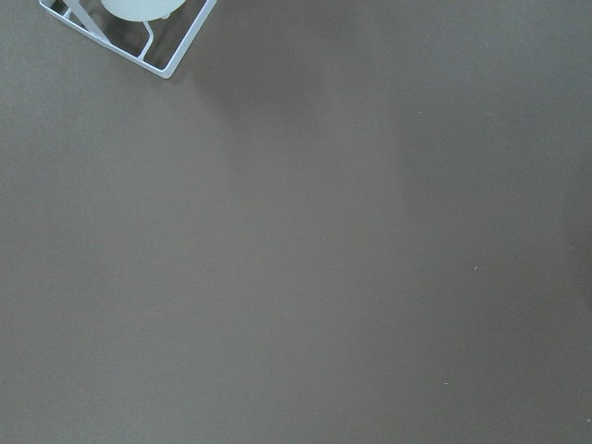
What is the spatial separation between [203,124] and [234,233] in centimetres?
10.0

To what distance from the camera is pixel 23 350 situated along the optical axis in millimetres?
354

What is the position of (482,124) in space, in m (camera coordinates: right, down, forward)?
(0.166, -0.089, 0.384)

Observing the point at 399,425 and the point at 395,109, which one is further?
the point at 395,109

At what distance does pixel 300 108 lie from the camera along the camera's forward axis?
38.1cm

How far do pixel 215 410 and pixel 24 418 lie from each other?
0.16 m

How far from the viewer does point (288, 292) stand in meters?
0.36

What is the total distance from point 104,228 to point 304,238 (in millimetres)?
170

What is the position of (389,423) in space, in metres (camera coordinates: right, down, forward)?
(0.077, 0.164, 0.356)

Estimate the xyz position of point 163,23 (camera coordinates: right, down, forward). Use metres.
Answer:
(-0.119, -0.179, 0.383)

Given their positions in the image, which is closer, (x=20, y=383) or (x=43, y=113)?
(x=20, y=383)

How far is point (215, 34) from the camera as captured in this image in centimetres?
38.6

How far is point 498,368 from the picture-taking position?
362mm

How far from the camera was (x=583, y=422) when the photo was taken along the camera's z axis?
0.36 metres

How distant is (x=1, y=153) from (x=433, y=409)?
0.43 metres

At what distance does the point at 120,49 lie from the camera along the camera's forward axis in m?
0.38

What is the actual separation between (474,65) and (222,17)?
0.762 ft

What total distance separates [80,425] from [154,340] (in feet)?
0.29

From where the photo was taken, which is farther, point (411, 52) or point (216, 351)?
point (411, 52)

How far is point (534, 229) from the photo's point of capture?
376 millimetres

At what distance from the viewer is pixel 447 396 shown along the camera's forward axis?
1.178 feet
